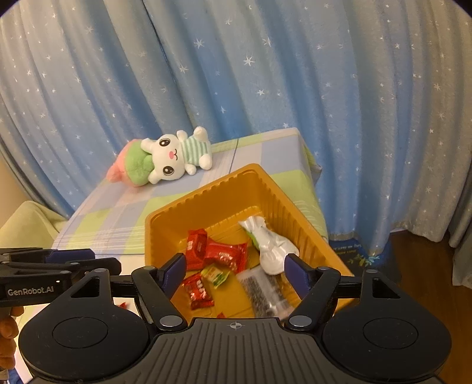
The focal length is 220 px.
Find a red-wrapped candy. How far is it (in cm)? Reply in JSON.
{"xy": [197, 237], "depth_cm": 33.0}
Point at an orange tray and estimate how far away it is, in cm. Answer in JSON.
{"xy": [246, 192], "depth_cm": 37.9}
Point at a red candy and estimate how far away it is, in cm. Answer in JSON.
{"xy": [200, 297], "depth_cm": 27.3}
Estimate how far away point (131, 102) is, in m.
0.716
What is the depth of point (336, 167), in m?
0.779
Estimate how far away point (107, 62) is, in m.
0.583
